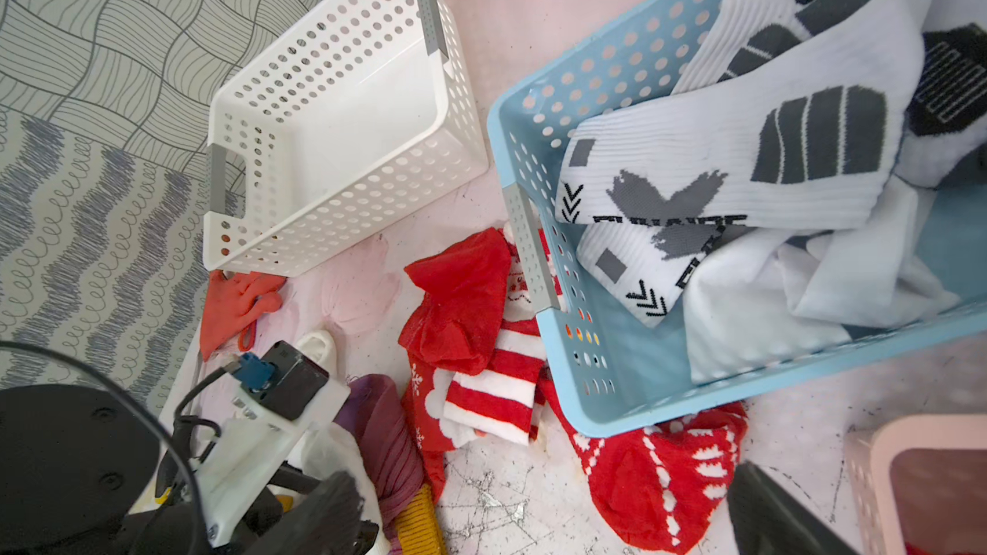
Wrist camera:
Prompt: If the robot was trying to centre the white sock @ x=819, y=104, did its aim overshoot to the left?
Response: yes

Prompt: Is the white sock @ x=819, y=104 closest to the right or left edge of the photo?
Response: right

